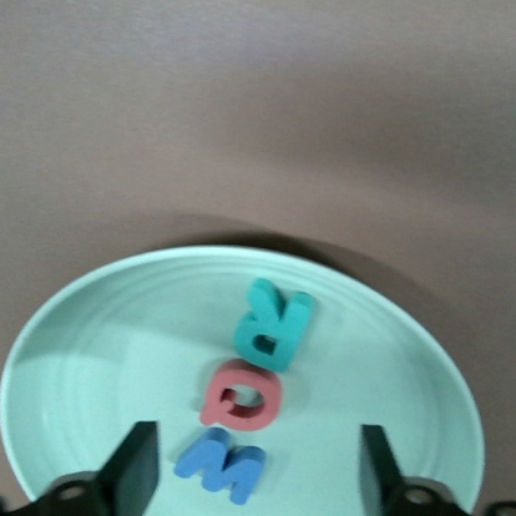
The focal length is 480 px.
Query: Of the two sideways gaps around the mint green plate @ column 126, row 347, is the gap to the left border the smaller one?
Result: yes
Query: If this photo were placed immediately to the left of another photo, would the mint green plate @ column 126, row 347 be closer to the join than to this photo's outer edge?
Result: no
